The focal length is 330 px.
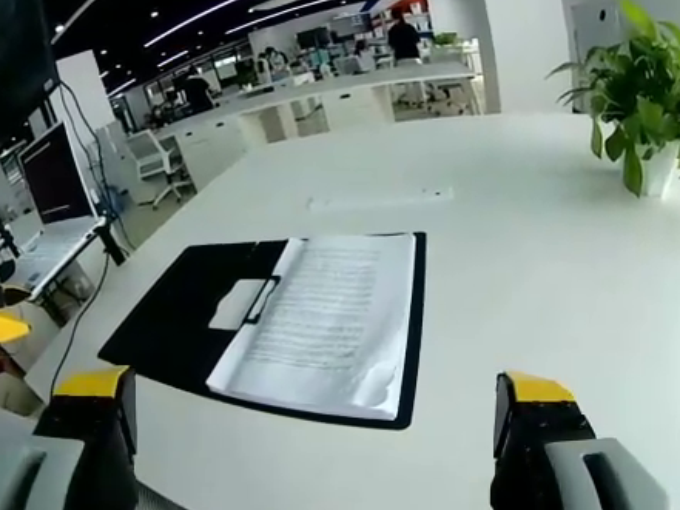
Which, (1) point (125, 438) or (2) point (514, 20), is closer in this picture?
(1) point (125, 438)

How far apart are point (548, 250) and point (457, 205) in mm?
198

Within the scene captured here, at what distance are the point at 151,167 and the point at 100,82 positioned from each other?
2.165m

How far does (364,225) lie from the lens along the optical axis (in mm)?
571

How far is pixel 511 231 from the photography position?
46.3 cm

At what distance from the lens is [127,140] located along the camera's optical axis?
283.7 cm

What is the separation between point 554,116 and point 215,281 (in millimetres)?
1168

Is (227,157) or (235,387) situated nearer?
(235,387)

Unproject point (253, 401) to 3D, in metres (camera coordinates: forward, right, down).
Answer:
(0.322, -0.091, 0.162)

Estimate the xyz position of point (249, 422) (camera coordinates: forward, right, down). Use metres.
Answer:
(0.301, -0.091, 0.179)

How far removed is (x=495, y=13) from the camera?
1.858 metres

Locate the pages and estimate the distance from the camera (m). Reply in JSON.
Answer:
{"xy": [327, 315], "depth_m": 0.400}

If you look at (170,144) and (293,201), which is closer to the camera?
(293,201)

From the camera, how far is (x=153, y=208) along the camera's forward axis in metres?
3.062

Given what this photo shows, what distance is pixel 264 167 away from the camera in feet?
3.295

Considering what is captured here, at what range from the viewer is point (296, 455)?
0.264 m

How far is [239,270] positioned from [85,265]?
1613mm

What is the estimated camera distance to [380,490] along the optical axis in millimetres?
223
